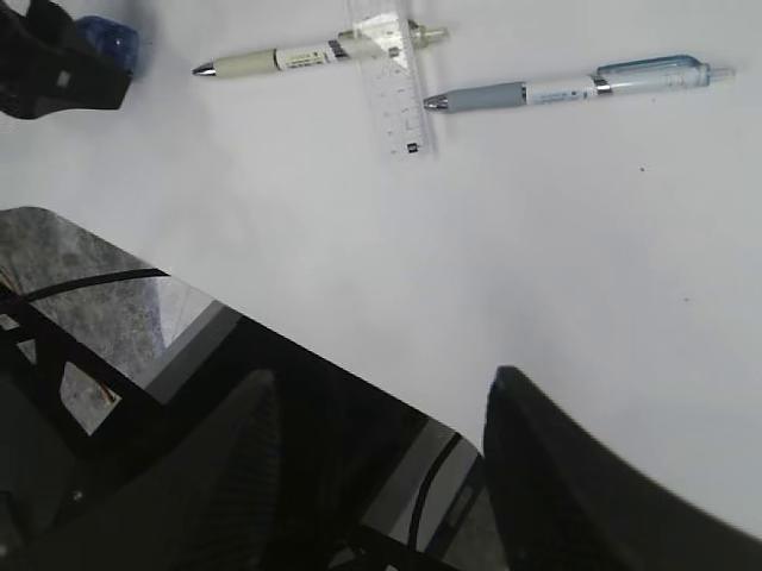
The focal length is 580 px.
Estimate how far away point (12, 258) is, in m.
1.42
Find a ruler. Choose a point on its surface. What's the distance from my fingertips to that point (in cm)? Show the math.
Where the fingertips would meet: at (377, 385), depth ~ 12.1 cm
Ruler: at (379, 23), depth ~ 31.2 cm
Ahead = object depth - fingertip depth = 31.2 - 12.1 = 19.1 cm
Right of the fingertips ~ -0.1 cm
Down from the fingertips ~ -15.3 cm
Total distance = sqrt(ahead**2 + right**2 + down**2) = sqrt(19.1**2 + (-0.1)**2 + (-15.3)**2) = 24.5 cm
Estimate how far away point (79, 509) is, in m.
0.36
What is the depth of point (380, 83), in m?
0.31
